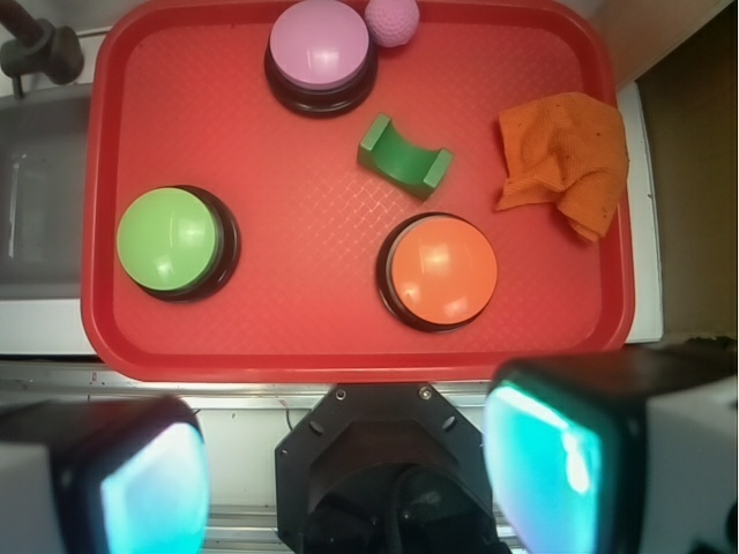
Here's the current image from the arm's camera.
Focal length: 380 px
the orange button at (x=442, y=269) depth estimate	9.8 in.
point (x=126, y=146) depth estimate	11.1 in.
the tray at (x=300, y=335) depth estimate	11.0 in.
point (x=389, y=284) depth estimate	10.1 in.
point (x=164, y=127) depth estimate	11.2 in.
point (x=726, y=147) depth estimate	9.1 in.
